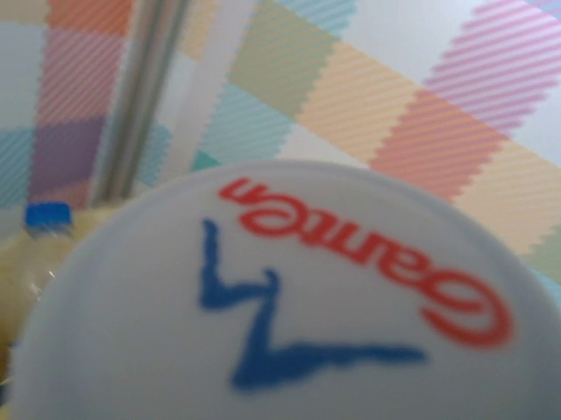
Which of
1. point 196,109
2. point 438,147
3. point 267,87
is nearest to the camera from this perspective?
point 438,147

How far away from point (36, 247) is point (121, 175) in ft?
0.581

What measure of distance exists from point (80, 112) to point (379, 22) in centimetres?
29.7

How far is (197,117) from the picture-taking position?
39.2 cm

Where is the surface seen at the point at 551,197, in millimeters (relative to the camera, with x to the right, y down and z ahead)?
(249, -12, 307)

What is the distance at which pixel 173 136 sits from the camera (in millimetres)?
411

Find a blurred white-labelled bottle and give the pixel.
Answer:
(280,298)

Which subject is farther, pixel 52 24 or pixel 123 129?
pixel 123 129

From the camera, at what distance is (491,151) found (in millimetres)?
309

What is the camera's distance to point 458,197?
1.089ft

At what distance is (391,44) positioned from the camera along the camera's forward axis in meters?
0.304

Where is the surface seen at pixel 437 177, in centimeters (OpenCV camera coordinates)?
(15.7, -3.3, 33.2)

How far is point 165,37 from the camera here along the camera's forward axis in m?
0.349

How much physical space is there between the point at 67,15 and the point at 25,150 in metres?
0.123

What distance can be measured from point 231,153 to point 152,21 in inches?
6.01

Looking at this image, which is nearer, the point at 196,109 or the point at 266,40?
the point at 266,40

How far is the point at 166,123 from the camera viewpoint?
0.408 meters

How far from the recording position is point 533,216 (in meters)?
0.317
